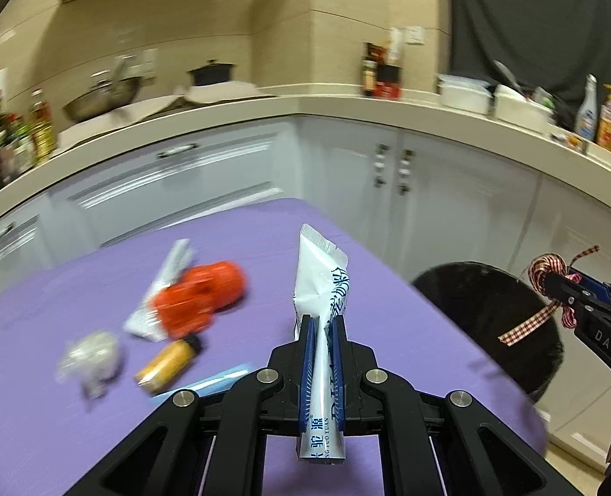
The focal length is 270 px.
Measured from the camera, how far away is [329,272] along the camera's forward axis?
14.2 cm

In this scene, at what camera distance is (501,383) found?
0.548 feet

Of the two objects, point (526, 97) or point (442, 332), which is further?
point (526, 97)

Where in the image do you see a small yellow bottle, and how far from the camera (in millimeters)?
(167, 362), 187 millimeters

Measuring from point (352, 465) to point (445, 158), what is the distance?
0.586 m

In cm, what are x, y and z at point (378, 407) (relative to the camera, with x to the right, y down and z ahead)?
(2.0, 4.6, 6.6)

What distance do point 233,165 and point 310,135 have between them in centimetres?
27.1

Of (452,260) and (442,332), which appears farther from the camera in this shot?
(452,260)

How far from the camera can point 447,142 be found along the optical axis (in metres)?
0.497

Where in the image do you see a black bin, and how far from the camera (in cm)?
(490, 308), 41.9 cm

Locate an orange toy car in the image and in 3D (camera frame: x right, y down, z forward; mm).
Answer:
(200,297), at (-100, 45, 240)

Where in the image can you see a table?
[81, 413]

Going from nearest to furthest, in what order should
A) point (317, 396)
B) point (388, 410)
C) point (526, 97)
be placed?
1. point (388, 410)
2. point (317, 396)
3. point (526, 97)

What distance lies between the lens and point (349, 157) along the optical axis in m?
0.749

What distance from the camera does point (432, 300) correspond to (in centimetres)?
42.5

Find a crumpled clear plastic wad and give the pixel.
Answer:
(92,360)

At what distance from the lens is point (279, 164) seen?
0.897 m

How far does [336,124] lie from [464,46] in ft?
2.530

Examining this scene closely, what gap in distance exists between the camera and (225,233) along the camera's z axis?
39.2 centimetres

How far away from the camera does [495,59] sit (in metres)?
0.667

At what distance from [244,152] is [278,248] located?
1.826ft

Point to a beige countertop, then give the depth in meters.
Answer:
[332,106], 0.699 meters

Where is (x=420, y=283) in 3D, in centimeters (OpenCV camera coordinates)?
(18.3, 5.6, 40.4)
